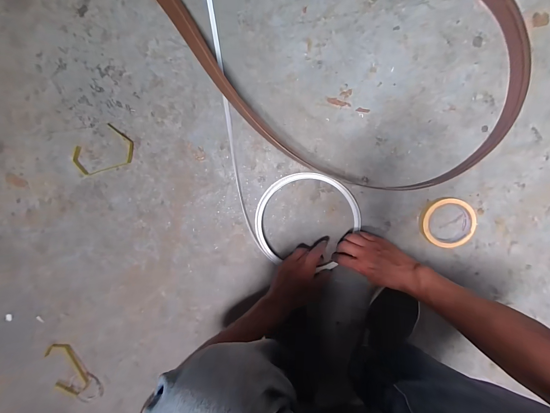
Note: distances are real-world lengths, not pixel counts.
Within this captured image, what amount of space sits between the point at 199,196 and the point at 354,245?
34.8cm

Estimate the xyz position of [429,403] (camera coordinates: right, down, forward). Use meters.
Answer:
(0.164, 0.209, 0.277)

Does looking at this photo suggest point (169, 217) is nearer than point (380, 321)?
No

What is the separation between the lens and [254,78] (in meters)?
0.54

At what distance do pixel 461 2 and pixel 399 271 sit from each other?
516 millimetres

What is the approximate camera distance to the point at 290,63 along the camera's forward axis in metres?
0.53

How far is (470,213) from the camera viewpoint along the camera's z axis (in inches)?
20.37

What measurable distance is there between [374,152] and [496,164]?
0.776 feet

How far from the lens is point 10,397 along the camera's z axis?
73.1cm

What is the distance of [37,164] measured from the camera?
0.62 metres

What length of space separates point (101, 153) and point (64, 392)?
0.66 metres

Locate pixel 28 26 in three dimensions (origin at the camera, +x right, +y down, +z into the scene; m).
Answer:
(-0.542, -0.395, 0.576)

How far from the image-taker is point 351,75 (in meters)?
0.52

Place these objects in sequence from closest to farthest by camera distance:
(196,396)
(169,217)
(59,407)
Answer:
(196,396)
(169,217)
(59,407)

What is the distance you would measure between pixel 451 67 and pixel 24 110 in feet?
3.02

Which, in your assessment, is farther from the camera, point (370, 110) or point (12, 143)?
point (12, 143)

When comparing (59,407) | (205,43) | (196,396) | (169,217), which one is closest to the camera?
(196,396)

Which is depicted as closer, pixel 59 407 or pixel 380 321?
pixel 380 321

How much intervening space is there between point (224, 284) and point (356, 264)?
0.996 ft

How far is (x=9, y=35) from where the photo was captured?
0.59 m

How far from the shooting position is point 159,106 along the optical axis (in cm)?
57.1

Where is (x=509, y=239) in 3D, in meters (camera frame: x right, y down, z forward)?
(0.481, 0.067, 0.537)

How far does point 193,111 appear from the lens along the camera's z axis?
1.852 ft
